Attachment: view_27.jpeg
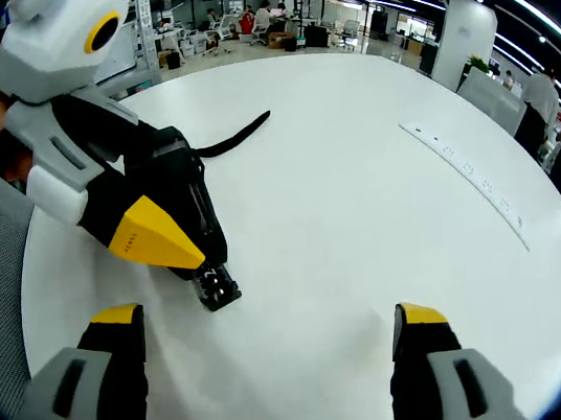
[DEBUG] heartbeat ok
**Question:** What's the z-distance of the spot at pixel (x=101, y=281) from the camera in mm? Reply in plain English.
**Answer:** Close to 132mm.

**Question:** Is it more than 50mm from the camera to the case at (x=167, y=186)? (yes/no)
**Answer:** Yes

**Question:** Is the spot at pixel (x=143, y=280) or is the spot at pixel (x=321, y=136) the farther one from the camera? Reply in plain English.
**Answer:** The spot at pixel (x=321, y=136) sits farther back.

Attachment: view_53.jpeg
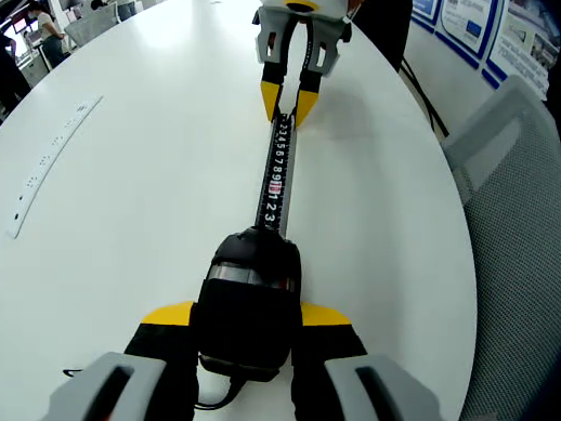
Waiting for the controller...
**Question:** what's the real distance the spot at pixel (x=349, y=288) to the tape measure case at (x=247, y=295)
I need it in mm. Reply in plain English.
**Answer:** Straight line: 113mm.

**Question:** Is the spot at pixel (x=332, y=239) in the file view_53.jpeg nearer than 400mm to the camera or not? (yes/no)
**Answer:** Yes

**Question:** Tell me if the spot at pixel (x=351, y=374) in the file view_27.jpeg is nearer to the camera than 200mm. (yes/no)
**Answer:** Yes

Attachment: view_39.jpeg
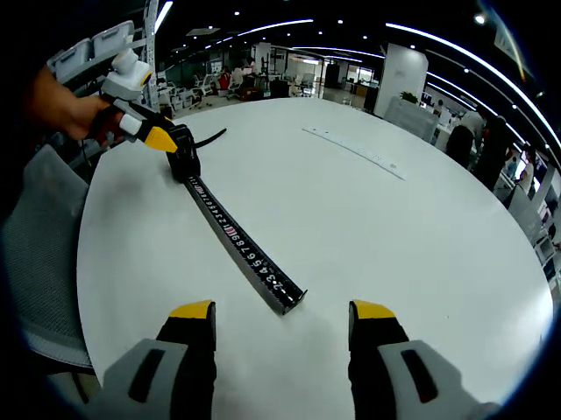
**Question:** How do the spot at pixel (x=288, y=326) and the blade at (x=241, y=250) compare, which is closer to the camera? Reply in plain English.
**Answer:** Going with the spot at pixel (x=288, y=326).

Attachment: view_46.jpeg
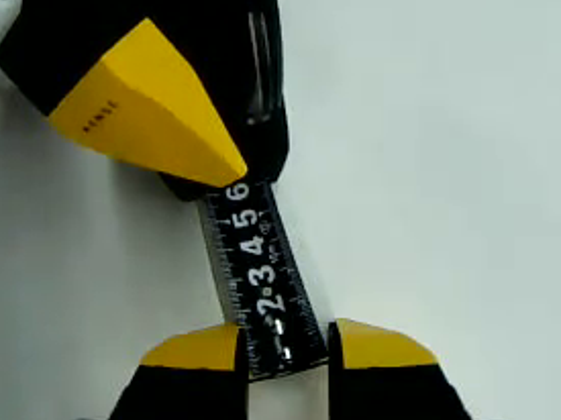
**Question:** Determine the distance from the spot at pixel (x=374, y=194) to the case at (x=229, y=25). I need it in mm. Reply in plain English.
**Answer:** Close to 81mm.

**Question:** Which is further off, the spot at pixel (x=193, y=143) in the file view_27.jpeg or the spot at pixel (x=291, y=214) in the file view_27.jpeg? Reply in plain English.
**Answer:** The spot at pixel (x=193, y=143) in the file view_27.jpeg is further.

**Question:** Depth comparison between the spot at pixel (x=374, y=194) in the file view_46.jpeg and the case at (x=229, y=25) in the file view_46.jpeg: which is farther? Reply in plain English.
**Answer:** The spot at pixel (x=374, y=194) in the file view_46.jpeg is the more distant one.

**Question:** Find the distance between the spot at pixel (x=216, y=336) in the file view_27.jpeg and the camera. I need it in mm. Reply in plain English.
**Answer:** Depth: 120mm.

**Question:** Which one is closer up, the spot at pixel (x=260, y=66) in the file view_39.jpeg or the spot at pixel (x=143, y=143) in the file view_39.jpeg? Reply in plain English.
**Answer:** The spot at pixel (x=143, y=143) in the file view_39.jpeg is closer.

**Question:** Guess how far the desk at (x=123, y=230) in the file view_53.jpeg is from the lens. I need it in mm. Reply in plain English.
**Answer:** I'd say 177mm.

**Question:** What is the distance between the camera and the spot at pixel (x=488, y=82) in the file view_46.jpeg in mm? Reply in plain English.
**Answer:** Roughly 171mm from the viewpoint.

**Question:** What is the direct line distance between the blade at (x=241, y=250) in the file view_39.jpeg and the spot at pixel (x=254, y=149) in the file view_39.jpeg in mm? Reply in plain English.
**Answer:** Looks like 253mm.

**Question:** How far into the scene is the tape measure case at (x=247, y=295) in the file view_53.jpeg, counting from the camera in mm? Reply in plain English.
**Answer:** It's about 89mm away.

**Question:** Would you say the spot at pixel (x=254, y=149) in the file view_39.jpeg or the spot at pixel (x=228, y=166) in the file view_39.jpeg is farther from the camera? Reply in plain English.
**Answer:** That would be the spot at pixel (x=254, y=149) in the file view_39.jpeg.

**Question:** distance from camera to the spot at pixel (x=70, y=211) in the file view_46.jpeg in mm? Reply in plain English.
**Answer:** Roughly 149mm from the viewpoint.

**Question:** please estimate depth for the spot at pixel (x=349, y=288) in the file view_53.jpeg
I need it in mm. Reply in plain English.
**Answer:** It's about 173mm away.

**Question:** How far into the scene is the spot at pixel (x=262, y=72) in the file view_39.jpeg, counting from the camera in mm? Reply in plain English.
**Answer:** Estimated at 4262mm.

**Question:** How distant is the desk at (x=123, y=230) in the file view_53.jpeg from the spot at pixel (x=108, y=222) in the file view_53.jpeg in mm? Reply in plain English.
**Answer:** I'd say 23mm.

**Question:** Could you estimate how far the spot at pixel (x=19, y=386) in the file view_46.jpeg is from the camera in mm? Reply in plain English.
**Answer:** The depth is 125mm.

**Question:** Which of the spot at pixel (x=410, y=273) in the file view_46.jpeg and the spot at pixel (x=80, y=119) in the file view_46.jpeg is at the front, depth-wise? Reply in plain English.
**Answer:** It looks like the spot at pixel (x=80, y=119) in the file view_46.jpeg is nearer.

